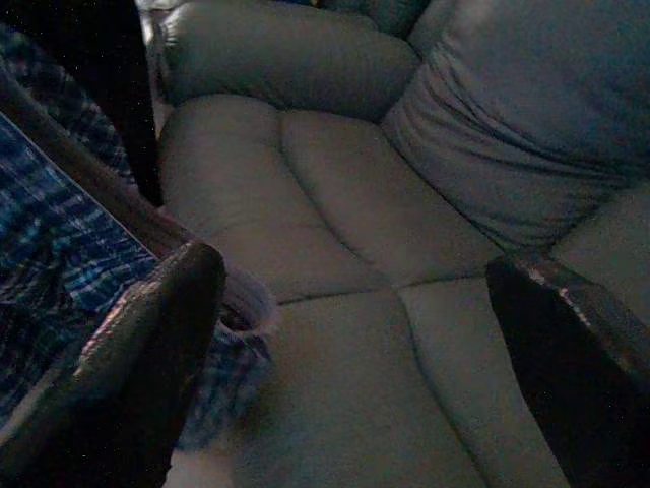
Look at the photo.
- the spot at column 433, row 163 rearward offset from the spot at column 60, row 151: 669mm.
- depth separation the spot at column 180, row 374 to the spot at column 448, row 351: 435mm.
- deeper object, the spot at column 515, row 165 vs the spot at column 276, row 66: The spot at column 276, row 66.
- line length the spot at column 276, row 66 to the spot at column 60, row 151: 796mm.
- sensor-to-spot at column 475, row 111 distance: 782mm.
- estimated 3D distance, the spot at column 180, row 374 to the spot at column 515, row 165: 775mm.
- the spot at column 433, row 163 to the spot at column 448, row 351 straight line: 436mm.
